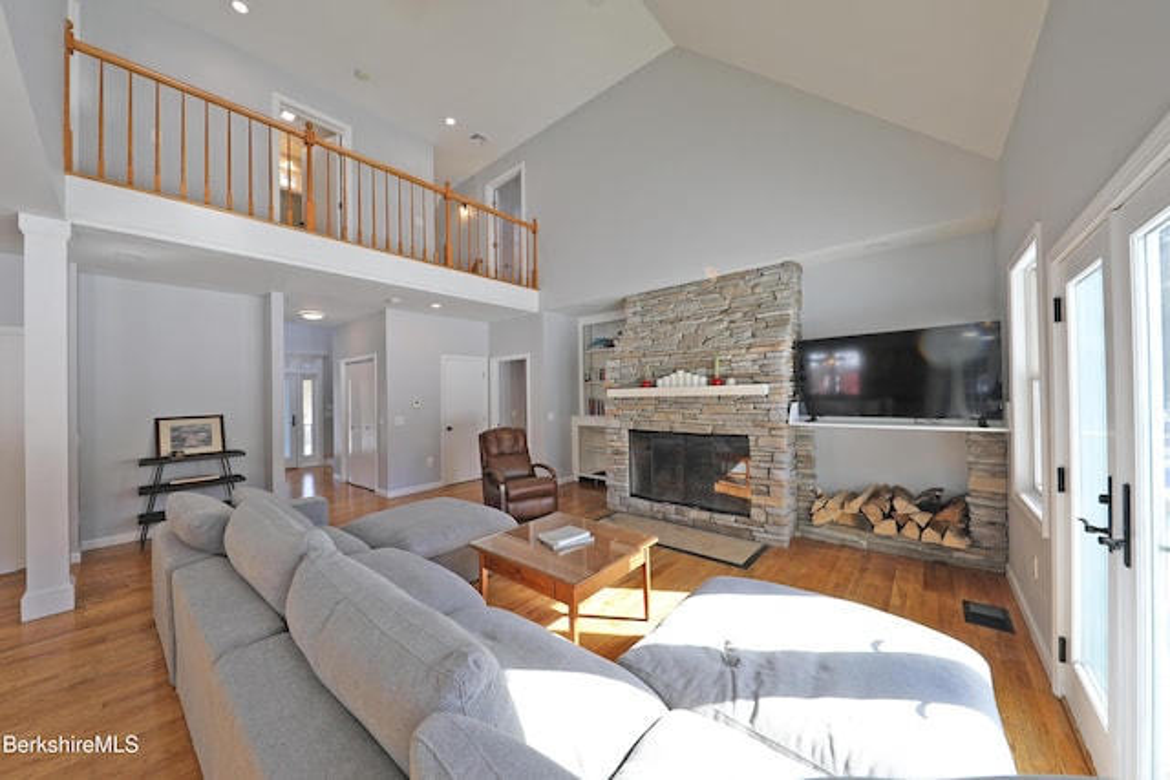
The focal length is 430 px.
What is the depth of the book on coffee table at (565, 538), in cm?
255.7
